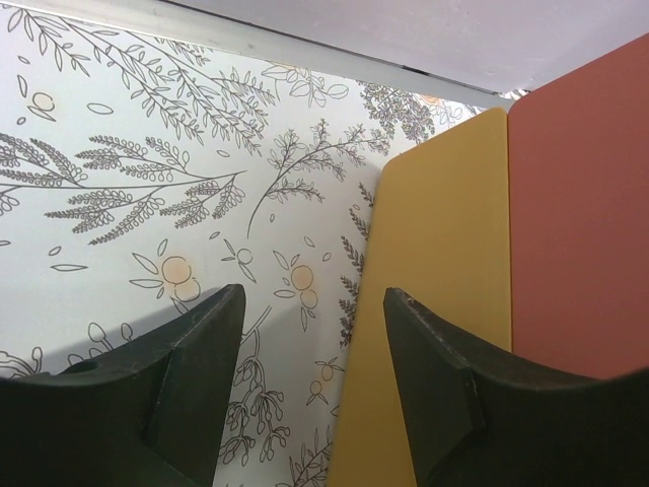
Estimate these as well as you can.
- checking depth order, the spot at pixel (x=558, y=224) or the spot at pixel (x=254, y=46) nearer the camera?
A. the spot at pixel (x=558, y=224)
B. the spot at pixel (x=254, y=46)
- A
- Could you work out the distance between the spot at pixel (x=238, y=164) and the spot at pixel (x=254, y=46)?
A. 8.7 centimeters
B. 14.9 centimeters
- A
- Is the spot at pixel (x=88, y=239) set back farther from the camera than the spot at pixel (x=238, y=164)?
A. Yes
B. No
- B
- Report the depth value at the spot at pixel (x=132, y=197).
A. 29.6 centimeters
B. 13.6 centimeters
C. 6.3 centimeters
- B
